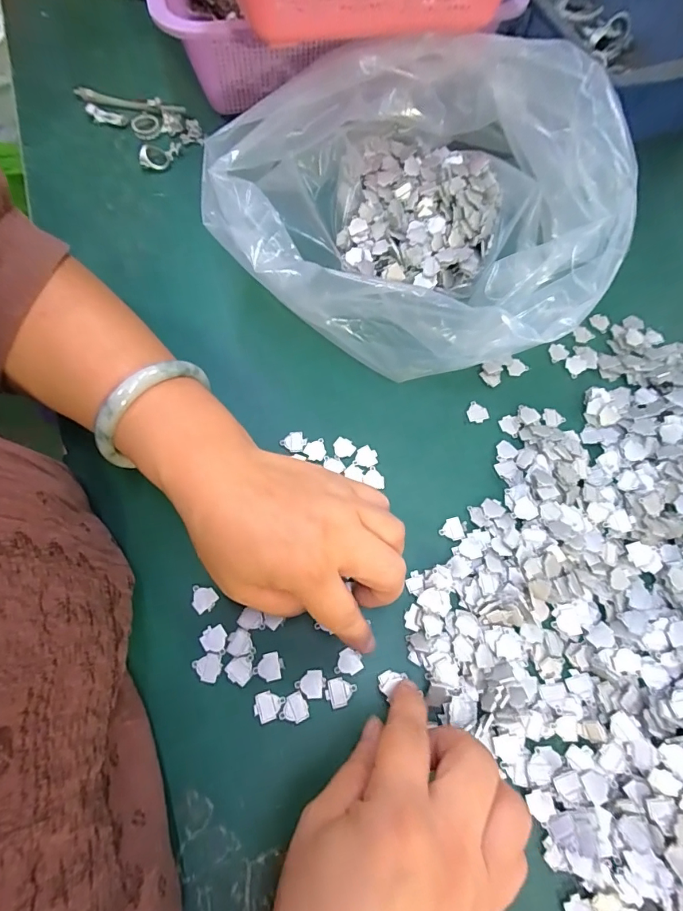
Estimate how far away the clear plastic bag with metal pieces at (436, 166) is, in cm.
30.7
